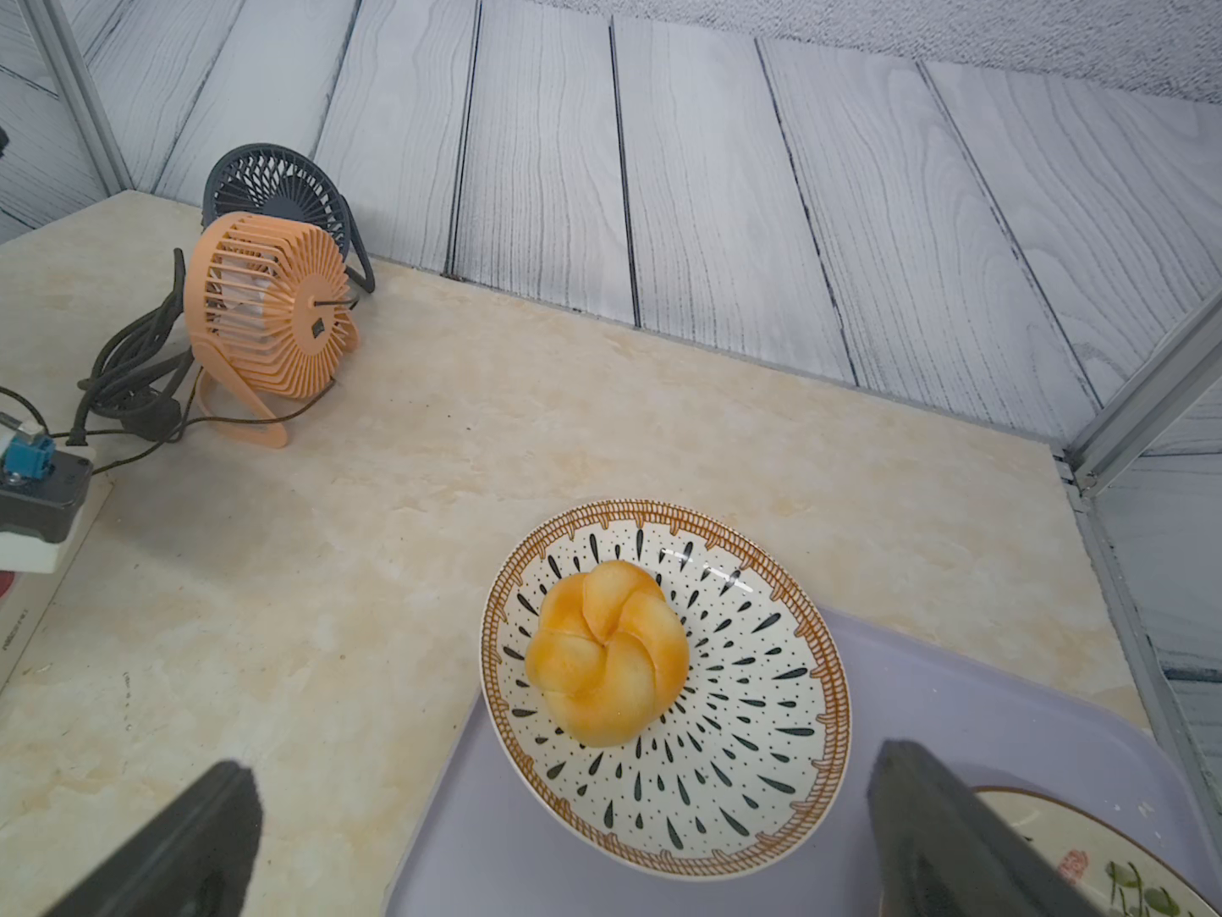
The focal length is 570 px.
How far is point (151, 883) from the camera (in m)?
0.070
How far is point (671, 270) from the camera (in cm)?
56.7
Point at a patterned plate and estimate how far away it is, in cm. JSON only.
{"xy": [701, 800], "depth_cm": 28.5}
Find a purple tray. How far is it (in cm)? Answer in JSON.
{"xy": [1011, 733], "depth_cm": 32.5}
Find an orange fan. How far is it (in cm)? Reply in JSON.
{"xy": [266, 281], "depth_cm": 39.6}
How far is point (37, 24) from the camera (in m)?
0.637
